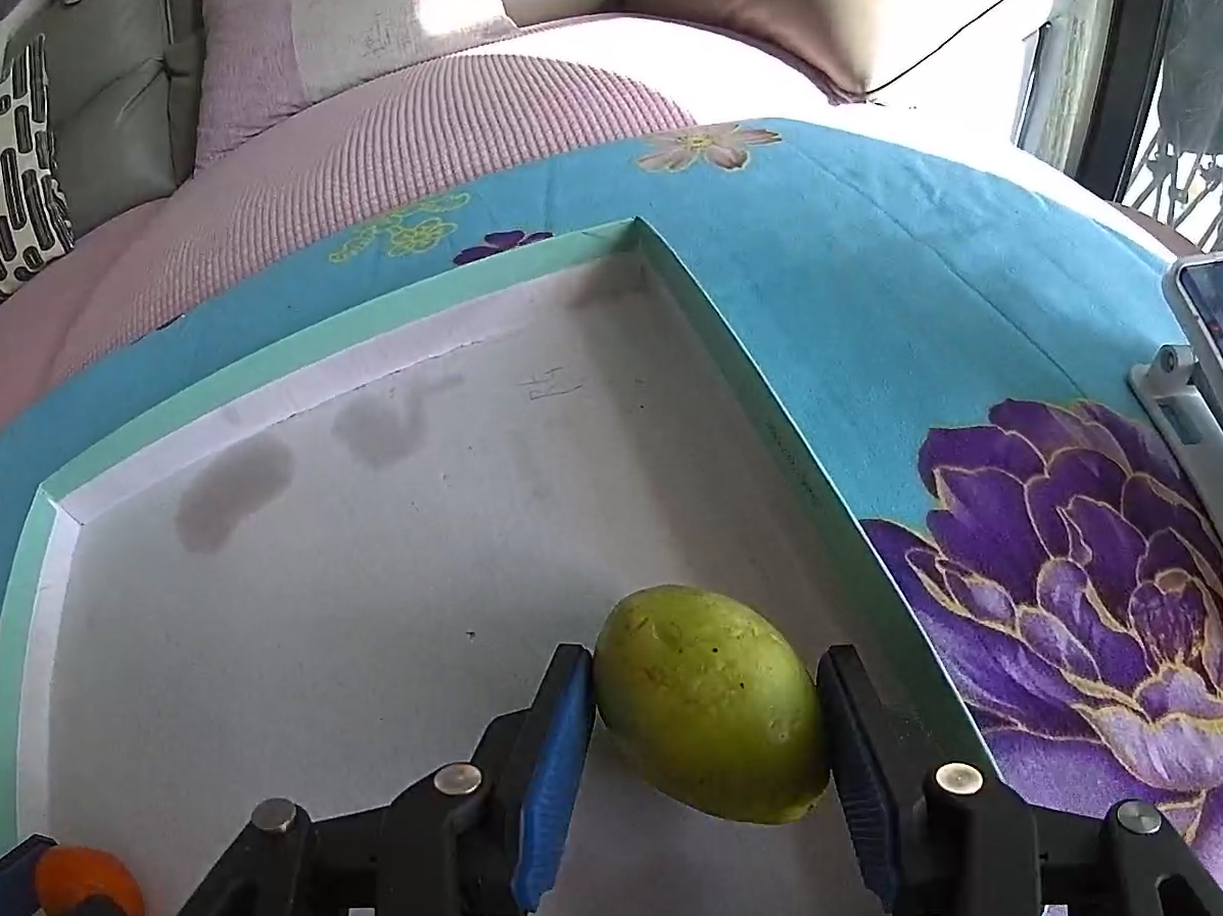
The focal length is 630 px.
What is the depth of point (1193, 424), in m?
0.171
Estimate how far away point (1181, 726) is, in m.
0.121
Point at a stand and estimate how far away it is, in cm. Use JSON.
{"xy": [1219, 468], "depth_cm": 16.0}
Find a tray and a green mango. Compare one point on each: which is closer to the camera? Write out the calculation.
Tray: at (743, 373), depth ≈ 16.6 cm
Green mango: at (705, 696), depth ≈ 10.2 cm
Depths: 10.2 < 16.6
Closer to the camera: green mango
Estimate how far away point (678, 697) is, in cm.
10.3
